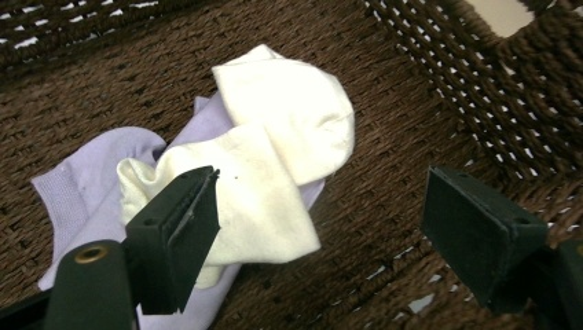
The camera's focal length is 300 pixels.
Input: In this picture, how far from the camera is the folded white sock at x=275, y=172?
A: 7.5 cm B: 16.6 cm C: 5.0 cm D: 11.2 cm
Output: B
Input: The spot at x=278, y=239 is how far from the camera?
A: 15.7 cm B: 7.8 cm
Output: A
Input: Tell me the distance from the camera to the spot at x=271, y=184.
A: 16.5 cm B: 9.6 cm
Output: A
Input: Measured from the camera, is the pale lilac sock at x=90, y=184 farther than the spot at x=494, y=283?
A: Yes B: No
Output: A
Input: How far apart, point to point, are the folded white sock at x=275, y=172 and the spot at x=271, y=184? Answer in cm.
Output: 0.7 cm.
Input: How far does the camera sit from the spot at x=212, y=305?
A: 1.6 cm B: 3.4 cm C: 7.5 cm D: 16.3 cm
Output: D
